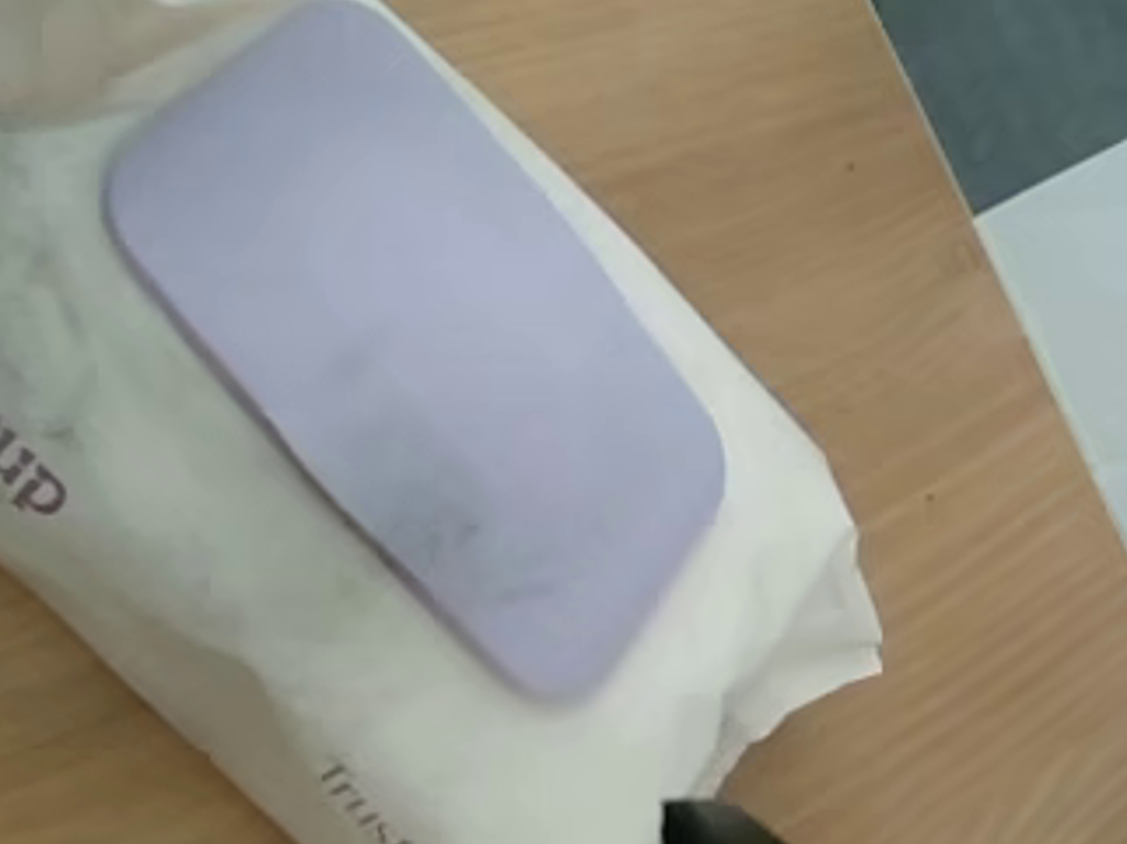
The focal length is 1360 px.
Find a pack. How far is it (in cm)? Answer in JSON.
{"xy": [19, 453], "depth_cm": 20.0}
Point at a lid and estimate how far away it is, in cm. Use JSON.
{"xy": [418, 348], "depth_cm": 21.1}
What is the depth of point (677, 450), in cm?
23.2
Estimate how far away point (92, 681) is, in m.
0.255
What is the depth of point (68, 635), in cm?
25.5
